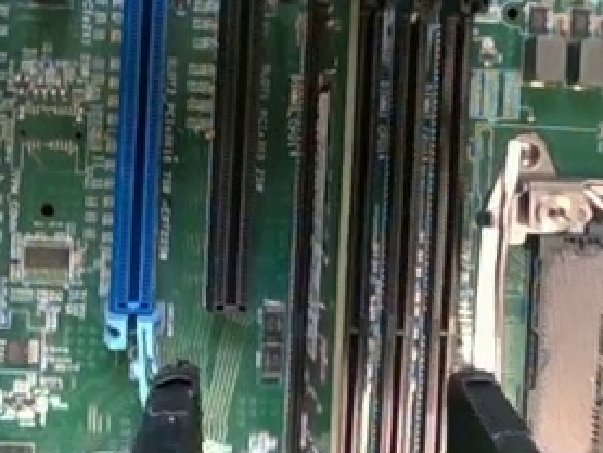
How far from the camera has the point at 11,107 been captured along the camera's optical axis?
0.592 ft

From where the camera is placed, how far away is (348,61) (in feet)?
0.615

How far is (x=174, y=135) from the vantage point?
0.186m

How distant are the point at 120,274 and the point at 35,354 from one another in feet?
0.092

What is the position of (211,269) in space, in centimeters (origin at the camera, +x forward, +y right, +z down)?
(18.6, -2.0, 0.9)

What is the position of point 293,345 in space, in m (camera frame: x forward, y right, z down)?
(0.194, -0.002, 0.026)

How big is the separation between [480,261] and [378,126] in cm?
3.9

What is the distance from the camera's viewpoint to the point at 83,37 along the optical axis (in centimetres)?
18.1

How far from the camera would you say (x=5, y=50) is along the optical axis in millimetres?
179

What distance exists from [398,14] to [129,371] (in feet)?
0.325

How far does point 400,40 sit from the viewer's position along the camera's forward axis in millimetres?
188

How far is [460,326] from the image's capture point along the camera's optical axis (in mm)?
200

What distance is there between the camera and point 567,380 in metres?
0.204

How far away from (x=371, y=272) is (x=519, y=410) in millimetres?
48

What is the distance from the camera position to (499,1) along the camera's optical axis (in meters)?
0.195

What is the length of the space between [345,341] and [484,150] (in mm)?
54

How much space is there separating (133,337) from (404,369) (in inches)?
2.41

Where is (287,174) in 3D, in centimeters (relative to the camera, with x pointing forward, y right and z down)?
(19.1, -0.3, -1.2)
